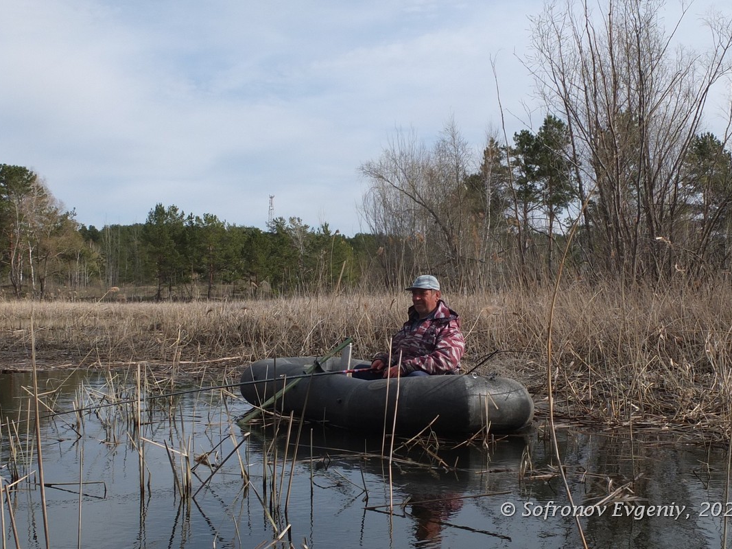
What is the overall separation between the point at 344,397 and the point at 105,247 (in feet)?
194

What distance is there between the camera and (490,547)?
3.46 m

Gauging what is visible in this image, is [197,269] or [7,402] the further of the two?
[197,269]

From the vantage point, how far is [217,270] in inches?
1595

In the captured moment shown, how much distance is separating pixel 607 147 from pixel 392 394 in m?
6.58

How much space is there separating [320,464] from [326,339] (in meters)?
5.00

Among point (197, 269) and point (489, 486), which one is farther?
point (197, 269)

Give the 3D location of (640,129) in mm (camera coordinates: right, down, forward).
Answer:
(3998, -2113, 10581)

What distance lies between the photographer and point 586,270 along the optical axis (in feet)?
34.0

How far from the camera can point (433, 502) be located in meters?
4.13

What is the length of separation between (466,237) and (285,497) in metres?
9.49

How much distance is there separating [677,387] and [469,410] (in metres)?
1.98

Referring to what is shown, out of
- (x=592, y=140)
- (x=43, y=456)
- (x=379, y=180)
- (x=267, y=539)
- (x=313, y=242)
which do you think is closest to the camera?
(x=267, y=539)

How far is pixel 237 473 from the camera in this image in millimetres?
4754

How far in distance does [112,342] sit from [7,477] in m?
7.98

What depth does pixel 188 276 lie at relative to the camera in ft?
121

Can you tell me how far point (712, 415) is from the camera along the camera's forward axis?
5.69 meters

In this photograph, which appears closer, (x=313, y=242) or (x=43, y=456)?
(x=43, y=456)

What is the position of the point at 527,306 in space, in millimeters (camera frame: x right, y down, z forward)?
(1872, 369, 8404)

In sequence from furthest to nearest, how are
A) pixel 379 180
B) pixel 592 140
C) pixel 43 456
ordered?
pixel 379 180 → pixel 592 140 → pixel 43 456

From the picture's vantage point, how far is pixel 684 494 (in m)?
4.16

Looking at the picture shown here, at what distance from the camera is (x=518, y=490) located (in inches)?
172

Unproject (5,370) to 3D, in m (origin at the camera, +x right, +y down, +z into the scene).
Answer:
(-4.85, 1.29, 9.80)
